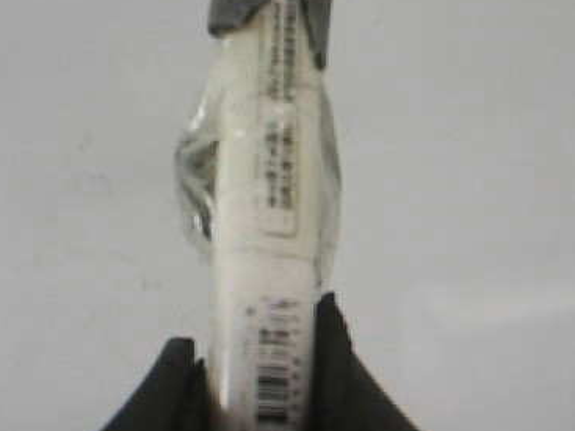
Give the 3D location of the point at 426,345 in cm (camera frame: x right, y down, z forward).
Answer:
(6.2, 5.8, 34.4)

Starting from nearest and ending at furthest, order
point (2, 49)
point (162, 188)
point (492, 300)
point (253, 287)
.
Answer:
point (253, 287) < point (2, 49) < point (162, 188) < point (492, 300)

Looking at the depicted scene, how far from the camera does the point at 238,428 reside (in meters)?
0.104

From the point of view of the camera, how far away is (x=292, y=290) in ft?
0.356

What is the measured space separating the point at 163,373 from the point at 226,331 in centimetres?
1.1

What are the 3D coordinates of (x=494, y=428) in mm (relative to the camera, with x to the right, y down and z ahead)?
(97, 100, 366)

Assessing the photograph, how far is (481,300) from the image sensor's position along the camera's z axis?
0.333 metres

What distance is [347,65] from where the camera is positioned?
0.285 meters

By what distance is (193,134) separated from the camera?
0.123 m

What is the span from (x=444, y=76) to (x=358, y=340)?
0.403 ft

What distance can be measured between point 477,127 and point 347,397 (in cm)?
21.6

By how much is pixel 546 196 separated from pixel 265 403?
0.235m

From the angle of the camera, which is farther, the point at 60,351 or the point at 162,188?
the point at 60,351

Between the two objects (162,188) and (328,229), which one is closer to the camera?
(328,229)

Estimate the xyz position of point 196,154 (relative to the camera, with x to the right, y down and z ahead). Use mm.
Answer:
(-14, -10, 121)

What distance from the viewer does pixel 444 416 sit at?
0.362 meters

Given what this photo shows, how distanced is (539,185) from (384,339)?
93 mm

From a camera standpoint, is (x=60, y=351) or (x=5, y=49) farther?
(x=60, y=351)

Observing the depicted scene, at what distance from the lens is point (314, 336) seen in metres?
0.111

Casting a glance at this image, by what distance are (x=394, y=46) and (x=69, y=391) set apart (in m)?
0.210

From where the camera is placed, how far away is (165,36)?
278 mm

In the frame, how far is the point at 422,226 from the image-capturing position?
0.317m

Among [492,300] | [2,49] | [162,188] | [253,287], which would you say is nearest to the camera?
[253,287]
